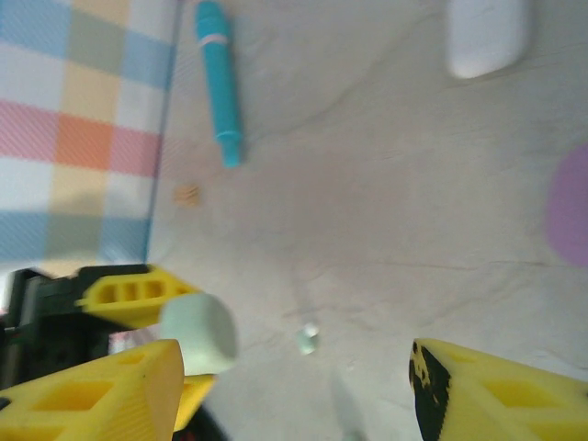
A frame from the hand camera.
From the viewpoint of someone looking out from the camera, is the mint green charging case located at (x=197, y=333) on their right or left?

Left.

Which way, left or right, should you tell someone standing behind the camera and facing the same way to turn so the mint green charging case located at (x=197, y=333) is straight ahead?

Left.

